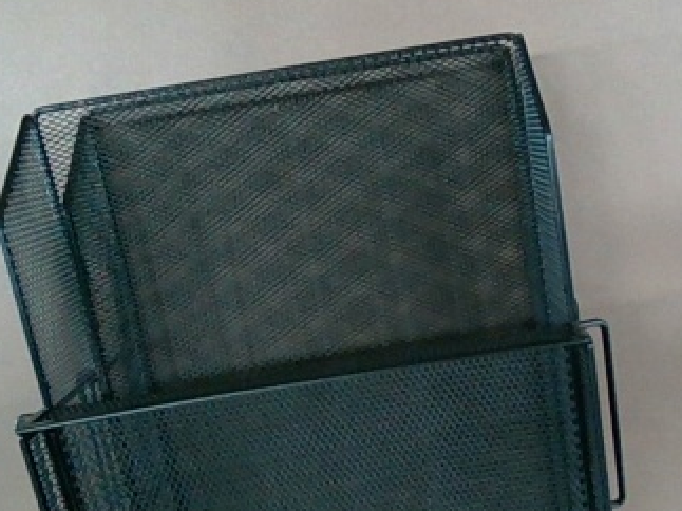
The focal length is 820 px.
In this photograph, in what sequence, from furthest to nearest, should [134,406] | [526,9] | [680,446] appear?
[680,446] → [526,9] → [134,406]

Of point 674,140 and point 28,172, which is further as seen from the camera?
point 674,140

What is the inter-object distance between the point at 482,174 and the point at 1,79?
279mm

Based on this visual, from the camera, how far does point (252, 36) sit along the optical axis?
0.473 meters

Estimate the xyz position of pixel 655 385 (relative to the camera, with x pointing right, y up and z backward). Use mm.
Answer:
(195, -80, -487)

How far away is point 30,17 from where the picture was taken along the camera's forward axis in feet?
1.576

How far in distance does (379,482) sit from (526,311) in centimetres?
14.2

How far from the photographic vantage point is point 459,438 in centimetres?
49.8

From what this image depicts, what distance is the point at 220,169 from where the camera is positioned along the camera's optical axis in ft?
1.586

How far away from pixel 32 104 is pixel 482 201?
263 millimetres

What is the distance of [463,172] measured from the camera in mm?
474

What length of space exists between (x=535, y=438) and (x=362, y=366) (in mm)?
197

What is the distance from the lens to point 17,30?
0.482 m

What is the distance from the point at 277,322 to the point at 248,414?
0.062 metres

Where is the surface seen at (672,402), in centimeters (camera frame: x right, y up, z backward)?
(20.7, -9.1, -48.7)

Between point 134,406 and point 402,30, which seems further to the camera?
point 402,30

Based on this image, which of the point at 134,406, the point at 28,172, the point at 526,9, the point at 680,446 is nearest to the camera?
the point at 134,406

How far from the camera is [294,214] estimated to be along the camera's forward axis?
48.5cm

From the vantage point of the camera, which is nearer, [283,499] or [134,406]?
[134,406]

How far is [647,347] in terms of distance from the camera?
19.04 inches

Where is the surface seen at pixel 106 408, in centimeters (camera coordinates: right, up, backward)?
(-10.1, -6.7, -36.0)

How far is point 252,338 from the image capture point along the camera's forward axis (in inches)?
19.59

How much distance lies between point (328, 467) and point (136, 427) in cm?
11.8
